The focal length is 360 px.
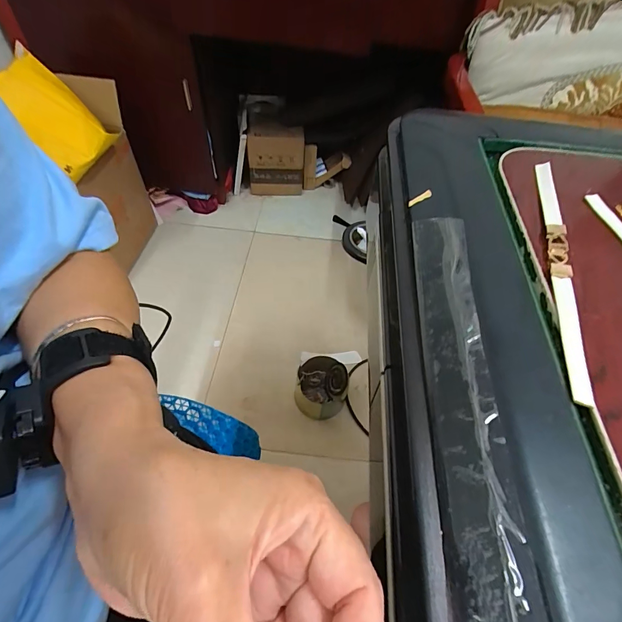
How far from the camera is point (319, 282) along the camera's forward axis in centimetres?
122.9

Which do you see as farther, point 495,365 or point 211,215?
point 211,215

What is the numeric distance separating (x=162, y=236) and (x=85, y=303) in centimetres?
122.6

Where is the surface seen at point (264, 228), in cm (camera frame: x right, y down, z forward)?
(-17.2, -30.5, 134.4)

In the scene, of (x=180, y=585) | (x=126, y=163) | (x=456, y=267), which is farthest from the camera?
(x=126, y=163)

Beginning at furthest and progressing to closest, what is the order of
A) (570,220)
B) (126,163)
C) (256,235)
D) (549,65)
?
(256,235) > (126,163) > (549,65) > (570,220)

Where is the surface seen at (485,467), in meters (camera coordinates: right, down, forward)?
(0.078, 0.070, 0.163)

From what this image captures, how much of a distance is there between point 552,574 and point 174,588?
137 millimetres

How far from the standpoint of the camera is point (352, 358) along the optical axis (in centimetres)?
105.1

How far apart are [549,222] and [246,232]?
1.162m

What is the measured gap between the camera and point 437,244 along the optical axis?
246 millimetres

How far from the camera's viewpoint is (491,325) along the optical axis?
0.204m

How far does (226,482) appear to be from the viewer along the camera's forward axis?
14.0 centimetres

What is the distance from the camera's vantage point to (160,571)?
0.362ft

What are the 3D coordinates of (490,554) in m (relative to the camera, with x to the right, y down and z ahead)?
(0.071, 0.096, 0.144)

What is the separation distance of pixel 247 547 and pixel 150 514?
0.035 metres

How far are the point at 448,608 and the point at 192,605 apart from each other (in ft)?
0.322

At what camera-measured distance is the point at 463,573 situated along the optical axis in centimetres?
14.4

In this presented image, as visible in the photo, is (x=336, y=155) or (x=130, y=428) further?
(x=336, y=155)

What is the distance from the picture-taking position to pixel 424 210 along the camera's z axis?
0.890 ft

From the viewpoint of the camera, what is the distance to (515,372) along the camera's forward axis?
0.187m

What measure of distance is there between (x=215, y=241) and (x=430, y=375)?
1231 millimetres

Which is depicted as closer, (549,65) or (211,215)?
(549,65)
